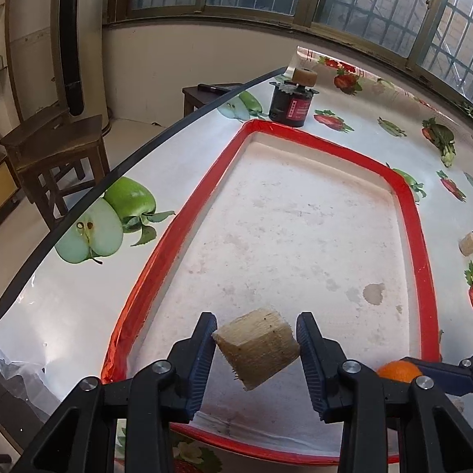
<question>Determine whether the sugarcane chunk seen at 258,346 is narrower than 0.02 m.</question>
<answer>no</answer>
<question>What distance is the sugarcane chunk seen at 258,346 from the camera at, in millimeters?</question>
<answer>Estimated at 103 mm.</answer>
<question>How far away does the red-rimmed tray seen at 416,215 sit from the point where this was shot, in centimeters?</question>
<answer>22.7 cm.</answer>
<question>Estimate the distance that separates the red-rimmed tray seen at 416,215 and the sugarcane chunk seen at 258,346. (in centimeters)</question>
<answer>Estimated: 22.6 cm.</answer>
